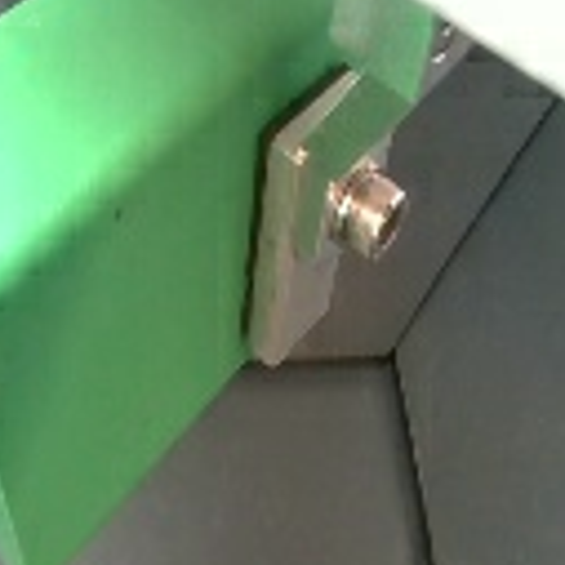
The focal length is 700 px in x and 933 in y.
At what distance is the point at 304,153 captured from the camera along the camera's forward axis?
0.12 metres

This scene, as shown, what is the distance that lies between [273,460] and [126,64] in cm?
23.4

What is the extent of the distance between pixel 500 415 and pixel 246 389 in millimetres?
113

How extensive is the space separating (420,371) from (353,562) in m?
0.08

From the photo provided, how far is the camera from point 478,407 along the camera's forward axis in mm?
317

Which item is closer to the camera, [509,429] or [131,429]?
[131,429]

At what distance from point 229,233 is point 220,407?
21.5 centimetres

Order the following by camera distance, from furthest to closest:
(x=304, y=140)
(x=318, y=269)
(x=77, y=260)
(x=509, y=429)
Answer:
(x=509, y=429), (x=318, y=269), (x=304, y=140), (x=77, y=260)

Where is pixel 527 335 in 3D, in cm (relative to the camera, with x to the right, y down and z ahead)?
(10.3, 1.8, 31.6)

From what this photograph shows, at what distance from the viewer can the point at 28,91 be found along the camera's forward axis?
0.10 meters

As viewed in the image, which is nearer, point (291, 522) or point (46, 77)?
point (46, 77)

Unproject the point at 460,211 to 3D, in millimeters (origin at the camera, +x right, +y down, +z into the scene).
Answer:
(82, -24, 348)

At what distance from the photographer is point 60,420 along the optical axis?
4.17 inches

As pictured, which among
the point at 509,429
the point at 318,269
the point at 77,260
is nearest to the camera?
the point at 77,260

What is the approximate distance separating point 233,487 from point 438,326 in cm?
11.2

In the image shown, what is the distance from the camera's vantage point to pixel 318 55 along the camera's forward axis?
0.413 feet

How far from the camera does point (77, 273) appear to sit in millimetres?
96

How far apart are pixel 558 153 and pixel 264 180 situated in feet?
0.81

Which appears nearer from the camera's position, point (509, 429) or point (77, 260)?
point (77, 260)

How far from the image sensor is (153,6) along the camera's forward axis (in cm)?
11.5

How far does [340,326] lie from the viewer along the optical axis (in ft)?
1.13

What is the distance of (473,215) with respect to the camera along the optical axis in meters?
0.35

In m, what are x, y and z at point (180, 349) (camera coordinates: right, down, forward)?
(-0.019, 0.009, 0.128)
